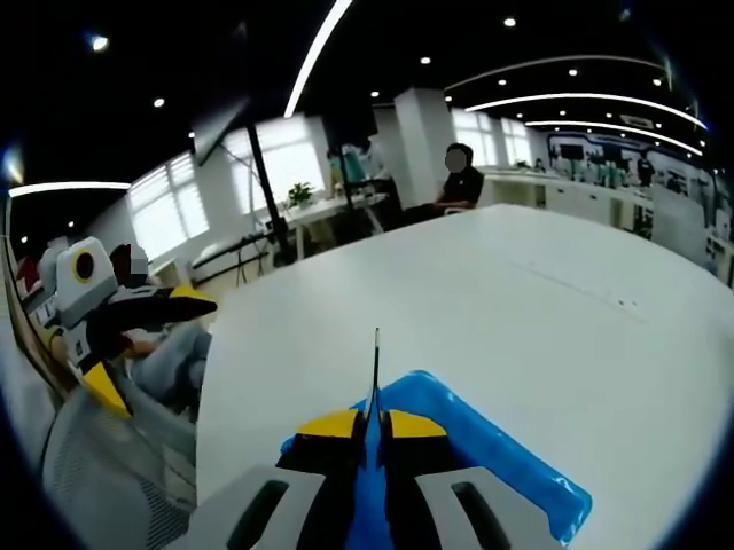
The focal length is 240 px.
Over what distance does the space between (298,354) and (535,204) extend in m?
3.646

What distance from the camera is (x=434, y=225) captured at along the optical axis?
2.482 feet

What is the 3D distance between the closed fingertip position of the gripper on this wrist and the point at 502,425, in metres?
0.125

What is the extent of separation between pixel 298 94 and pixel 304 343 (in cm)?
348.1

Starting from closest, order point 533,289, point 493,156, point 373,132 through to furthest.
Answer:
point 533,289 → point 373,132 → point 493,156

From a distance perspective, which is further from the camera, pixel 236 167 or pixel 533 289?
pixel 236 167

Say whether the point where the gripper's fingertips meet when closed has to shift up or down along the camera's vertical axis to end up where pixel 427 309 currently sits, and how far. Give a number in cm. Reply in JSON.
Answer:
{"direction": "up", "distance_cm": 3.8}

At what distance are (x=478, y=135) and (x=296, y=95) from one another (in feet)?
11.911

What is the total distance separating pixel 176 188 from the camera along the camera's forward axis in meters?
2.694

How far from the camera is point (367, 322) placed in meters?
0.344

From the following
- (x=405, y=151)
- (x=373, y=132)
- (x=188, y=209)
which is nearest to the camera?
(x=373, y=132)

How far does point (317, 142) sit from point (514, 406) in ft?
13.922

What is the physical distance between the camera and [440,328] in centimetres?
30.0

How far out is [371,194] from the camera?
2.058 meters

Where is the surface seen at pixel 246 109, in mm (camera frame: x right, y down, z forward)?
(-338, -501, 450)

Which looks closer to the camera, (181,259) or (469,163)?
(469,163)

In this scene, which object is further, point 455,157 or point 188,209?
point 188,209

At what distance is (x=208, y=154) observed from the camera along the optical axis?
654 mm

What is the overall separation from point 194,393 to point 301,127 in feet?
13.281

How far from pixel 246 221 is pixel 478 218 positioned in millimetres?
3653

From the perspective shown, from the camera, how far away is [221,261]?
11.390ft

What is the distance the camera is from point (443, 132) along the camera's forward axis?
3.015m

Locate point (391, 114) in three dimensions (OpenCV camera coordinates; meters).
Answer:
(0.380, -3.229, 3.468)

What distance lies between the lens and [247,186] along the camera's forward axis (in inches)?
126.31

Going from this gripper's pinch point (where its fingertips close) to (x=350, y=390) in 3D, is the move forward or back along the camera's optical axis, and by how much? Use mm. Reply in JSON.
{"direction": "forward", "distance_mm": 113}

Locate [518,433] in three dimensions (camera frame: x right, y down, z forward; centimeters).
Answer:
(12.3, 11.6, 14.9)

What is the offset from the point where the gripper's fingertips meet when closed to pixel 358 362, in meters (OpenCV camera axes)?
(-0.018, 0.019, 0.150)
